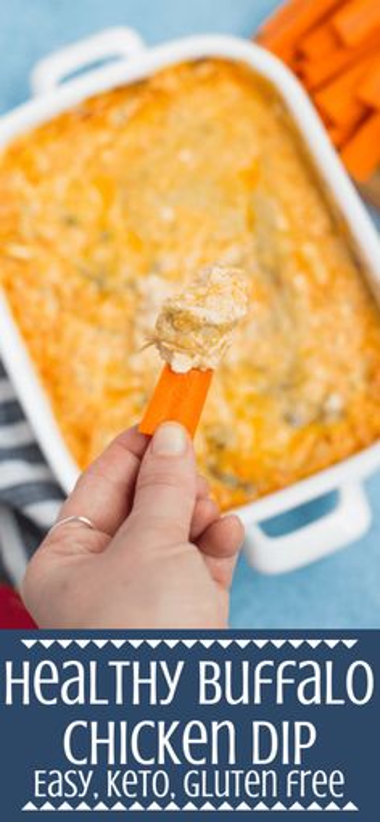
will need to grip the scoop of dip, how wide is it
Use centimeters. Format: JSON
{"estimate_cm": 3}
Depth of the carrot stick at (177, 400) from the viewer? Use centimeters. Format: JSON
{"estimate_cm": 83}
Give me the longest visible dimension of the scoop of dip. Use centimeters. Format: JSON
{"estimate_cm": 5}
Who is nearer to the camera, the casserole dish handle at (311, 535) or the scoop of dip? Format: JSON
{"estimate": "scoop of dip"}
